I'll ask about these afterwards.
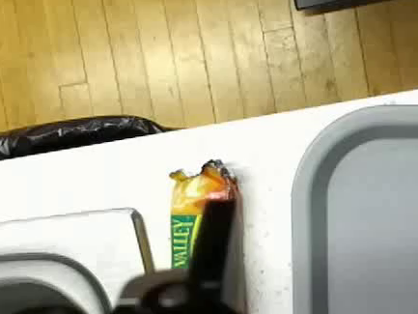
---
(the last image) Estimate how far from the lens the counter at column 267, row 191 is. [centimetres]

43.6

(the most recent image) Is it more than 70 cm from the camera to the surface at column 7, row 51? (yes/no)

Yes.

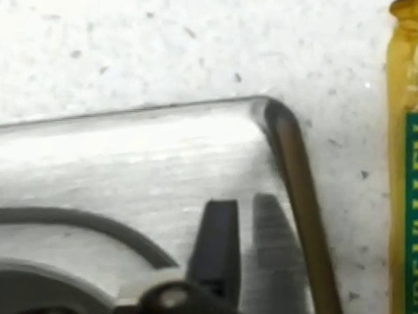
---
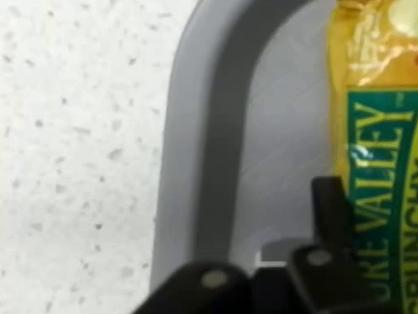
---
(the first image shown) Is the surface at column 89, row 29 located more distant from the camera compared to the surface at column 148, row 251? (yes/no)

Yes.

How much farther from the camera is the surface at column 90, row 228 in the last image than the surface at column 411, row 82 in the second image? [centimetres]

7.6

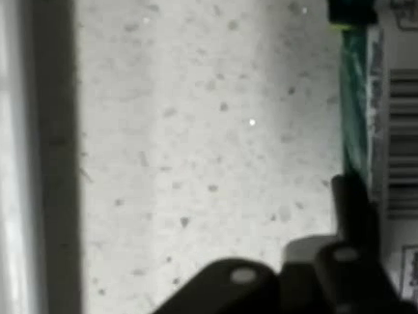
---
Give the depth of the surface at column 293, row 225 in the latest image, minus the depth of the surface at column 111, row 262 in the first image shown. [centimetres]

-28.0

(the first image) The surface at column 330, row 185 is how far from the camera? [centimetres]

42.3

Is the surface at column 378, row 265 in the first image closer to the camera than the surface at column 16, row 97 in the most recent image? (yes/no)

No.

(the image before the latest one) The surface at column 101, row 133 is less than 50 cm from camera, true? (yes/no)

Yes.

